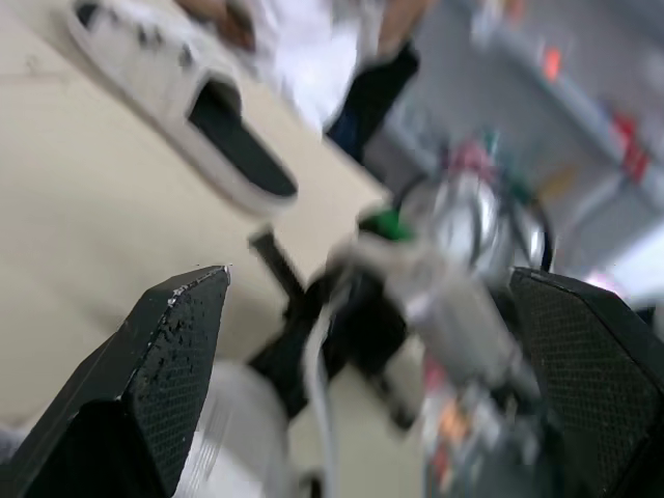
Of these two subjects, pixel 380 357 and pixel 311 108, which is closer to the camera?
pixel 380 357

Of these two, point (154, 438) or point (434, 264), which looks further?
point (434, 264)

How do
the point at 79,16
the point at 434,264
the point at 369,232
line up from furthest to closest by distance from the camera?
the point at 79,16 > the point at 369,232 > the point at 434,264

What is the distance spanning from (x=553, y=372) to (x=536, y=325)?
0.011 meters

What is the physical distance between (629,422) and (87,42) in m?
0.402

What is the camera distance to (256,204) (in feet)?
1.155

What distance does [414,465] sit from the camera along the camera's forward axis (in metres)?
0.280

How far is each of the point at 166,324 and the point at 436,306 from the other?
0.301ft

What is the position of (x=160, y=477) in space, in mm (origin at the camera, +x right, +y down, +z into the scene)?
(-28, 36, 64)

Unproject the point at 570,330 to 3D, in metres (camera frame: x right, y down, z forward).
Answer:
(0.045, 0.015, 0.077)

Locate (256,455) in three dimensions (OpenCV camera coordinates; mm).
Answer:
(-25, 67, 131)

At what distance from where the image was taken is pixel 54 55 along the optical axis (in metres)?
0.317

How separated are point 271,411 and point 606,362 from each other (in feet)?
0.413

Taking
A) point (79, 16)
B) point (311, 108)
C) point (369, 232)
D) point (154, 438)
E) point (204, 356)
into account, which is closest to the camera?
point (154, 438)

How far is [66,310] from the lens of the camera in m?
0.191

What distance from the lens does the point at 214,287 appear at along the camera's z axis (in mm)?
94

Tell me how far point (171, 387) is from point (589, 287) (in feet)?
0.261

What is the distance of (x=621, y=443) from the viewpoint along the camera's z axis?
63mm

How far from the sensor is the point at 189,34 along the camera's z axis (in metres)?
0.341

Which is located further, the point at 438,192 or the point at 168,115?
the point at 168,115

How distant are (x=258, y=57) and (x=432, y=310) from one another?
0.920 metres

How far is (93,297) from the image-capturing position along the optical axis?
0.672ft

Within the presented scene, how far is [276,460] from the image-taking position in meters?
0.140
